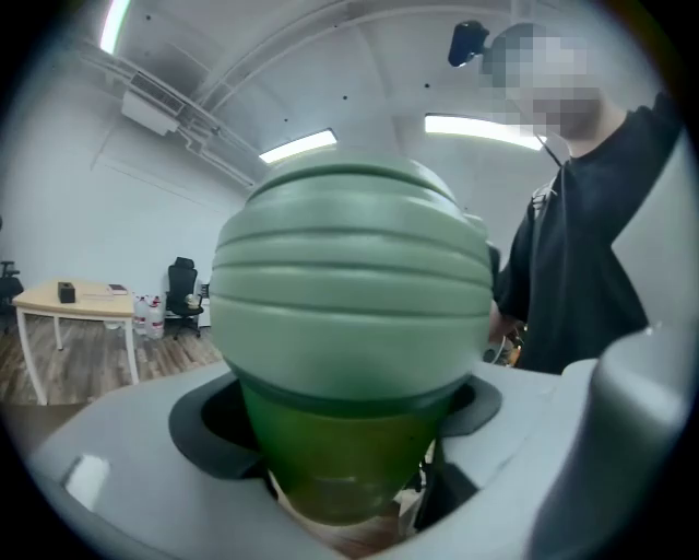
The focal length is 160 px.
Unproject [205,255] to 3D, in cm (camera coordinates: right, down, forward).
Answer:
(-263.1, -40.2, 254.2)

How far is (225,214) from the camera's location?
2.742 meters

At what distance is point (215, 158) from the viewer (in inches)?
72.69

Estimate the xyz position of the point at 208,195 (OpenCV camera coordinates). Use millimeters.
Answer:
(-2531, -1504, 2320)

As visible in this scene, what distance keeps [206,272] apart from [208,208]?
48.06 inches

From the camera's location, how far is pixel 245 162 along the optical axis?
262.6 cm

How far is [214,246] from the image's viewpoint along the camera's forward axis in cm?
268.0

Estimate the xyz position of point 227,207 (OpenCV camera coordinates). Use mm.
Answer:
(-2354, -1391, 2736)

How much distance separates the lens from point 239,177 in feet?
8.009

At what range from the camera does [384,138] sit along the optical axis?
223.5cm

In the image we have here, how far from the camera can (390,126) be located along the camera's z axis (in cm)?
195.7

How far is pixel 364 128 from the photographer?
2095mm

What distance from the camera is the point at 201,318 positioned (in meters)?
2.416

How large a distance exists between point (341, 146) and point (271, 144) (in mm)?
1385
